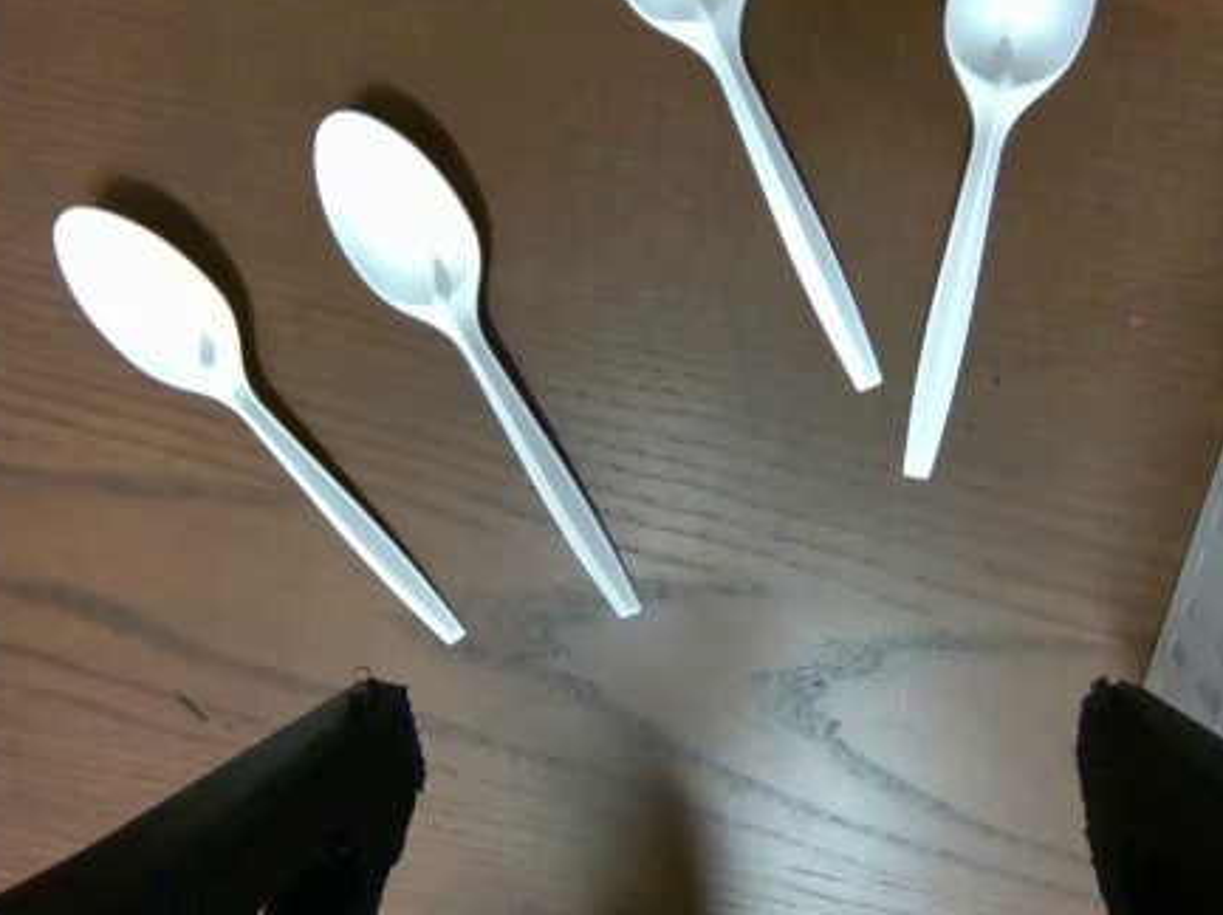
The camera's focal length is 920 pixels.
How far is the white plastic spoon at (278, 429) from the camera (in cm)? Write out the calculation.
Actual span ≈ 14.6 cm
Endpoints: (62, 213), (422, 573)
Apparent span = √((422 − 62)² + (573 − 213)²) = 509 px
Distance = focal length × actual span / apparent span = 920 × 14.6 / 509 = 26.4 cm
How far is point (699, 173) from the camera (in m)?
0.26
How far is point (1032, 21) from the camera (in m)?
0.23
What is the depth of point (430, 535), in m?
0.29
